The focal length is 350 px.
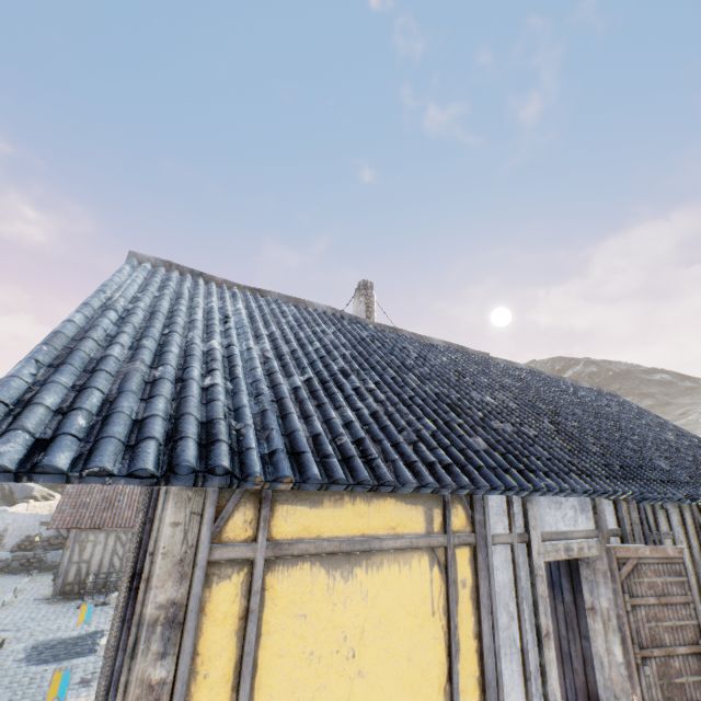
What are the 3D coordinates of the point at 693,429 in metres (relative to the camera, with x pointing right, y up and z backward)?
(61.32, -14.18, -62.59)

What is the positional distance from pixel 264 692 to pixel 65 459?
198 centimetres

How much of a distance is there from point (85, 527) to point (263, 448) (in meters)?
21.1

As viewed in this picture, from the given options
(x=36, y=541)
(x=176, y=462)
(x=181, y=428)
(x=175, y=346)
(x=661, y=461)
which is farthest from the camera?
(x=36, y=541)

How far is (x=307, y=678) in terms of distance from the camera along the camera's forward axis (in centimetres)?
242

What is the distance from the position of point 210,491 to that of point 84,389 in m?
1.03

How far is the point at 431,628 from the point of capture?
2965 mm

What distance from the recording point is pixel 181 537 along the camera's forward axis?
2285 millimetres

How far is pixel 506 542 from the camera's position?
360 centimetres

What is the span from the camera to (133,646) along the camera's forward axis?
203 centimetres

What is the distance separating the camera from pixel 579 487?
11.2 feet

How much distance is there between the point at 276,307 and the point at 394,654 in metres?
4.68

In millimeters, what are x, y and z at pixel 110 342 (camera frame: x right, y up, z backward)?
(-1961, 67, -2859)

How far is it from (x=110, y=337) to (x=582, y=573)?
5.95 m

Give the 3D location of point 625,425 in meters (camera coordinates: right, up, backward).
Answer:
(5.68, -1.55, -7.23)

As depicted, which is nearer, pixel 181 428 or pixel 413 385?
pixel 181 428

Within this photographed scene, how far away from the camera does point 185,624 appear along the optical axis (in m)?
2.14

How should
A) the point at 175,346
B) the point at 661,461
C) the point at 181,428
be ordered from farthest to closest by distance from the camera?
the point at 661,461 > the point at 175,346 > the point at 181,428

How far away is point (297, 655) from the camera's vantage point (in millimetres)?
2424

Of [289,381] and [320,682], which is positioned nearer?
[320,682]

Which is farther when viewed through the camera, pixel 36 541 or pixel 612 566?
pixel 36 541

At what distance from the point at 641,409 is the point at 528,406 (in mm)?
7411

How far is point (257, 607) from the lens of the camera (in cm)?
236
